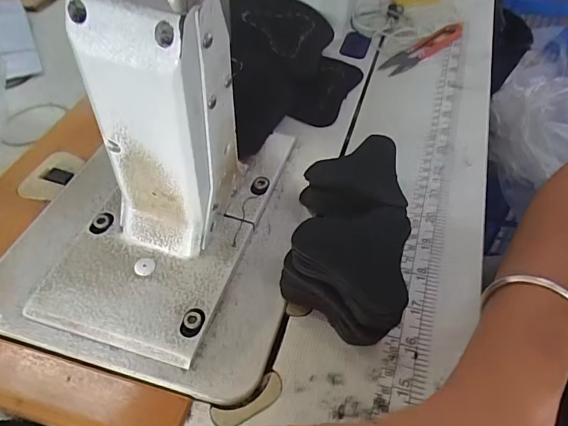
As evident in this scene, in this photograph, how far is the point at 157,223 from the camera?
271mm

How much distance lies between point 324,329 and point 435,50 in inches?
14.46

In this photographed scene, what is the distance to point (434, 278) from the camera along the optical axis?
0.28m

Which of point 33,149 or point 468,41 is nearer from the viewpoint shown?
point 33,149

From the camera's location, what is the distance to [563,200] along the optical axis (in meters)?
0.27

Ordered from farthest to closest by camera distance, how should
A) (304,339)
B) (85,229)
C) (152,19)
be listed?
(85,229) > (304,339) > (152,19)

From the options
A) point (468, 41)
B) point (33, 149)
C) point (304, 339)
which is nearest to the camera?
point (304, 339)

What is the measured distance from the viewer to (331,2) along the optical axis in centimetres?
49.0

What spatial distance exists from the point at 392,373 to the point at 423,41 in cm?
39.3

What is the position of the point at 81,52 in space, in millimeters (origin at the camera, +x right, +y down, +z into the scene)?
(-86, -69, 192)

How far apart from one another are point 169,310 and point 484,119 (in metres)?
0.32

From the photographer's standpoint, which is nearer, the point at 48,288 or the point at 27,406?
the point at 27,406

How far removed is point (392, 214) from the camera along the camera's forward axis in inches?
9.90

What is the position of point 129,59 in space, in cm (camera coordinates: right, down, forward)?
(-6.5, -6.5, 18.7)

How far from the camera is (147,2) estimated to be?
0.17 meters

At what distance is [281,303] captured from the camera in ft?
0.88

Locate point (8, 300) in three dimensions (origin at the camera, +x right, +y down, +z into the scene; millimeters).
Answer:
(-158, 51, 263)

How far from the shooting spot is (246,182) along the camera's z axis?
1.051ft

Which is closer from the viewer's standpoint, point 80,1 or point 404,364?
point 80,1

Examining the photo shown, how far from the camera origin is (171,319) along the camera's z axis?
25.3 centimetres

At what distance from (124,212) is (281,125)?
15.3 cm

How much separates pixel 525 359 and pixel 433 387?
57 mm

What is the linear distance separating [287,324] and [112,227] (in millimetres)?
130
